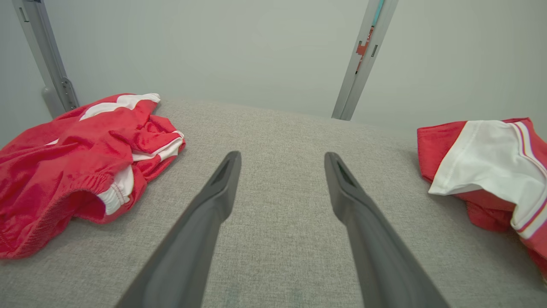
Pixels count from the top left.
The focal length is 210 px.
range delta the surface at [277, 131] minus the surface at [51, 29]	-10.7 in
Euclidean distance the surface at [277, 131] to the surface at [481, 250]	11.4 in
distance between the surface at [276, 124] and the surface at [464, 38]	26.6 in
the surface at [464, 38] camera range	23.5 in
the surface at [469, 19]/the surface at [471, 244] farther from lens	The surface at [469, 19]
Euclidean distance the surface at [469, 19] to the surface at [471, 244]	27.2 in
